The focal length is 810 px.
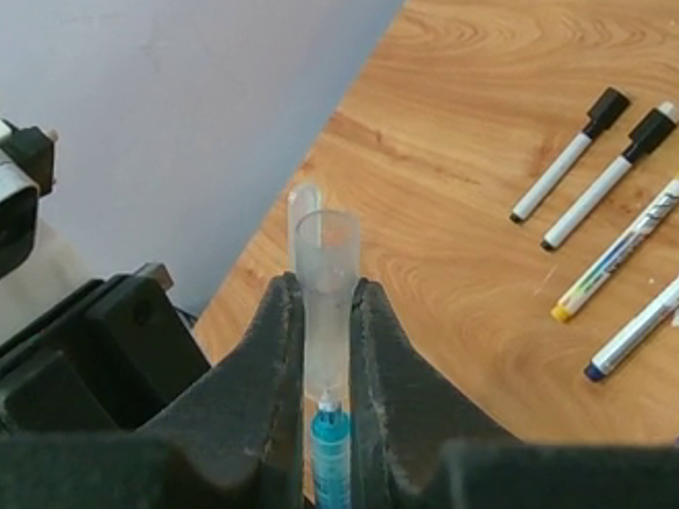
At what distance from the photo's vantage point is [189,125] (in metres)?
0.815

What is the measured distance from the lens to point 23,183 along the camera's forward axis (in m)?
0.208

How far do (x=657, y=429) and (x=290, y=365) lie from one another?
328 millimetres

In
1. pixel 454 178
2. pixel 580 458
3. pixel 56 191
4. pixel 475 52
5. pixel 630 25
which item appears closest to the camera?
pixel 580 458

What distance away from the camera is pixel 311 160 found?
2.617 feet

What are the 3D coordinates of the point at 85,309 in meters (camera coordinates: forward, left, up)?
(0.239, 0.075, -0.016)

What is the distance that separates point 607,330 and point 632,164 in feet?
0.342

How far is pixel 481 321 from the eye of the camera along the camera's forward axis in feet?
1.667

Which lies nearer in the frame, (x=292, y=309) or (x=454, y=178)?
(x=292, y=309)

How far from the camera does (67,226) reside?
797 millimetres

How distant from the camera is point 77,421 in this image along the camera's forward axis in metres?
0.221

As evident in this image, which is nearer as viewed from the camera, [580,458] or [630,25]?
[580,458]

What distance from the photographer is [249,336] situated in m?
0.113

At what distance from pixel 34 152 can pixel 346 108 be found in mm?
597

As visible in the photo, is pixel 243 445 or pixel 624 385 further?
pixel 624 385

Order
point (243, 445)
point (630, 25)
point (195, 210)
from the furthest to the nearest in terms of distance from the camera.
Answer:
1. point (195, 210)
2. point (630, 25)
3. point (243, 445)

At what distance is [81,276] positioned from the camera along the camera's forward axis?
253mm

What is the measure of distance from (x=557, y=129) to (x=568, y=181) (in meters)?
0.048

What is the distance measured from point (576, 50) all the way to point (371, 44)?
0.346 metres

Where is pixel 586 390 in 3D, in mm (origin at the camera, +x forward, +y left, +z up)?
(425, -129, -70)

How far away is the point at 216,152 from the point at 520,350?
46.1 centimetres

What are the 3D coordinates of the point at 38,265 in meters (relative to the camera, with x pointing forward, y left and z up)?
(0.243, 0.091, -0.003)

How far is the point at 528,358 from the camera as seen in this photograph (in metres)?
0.465
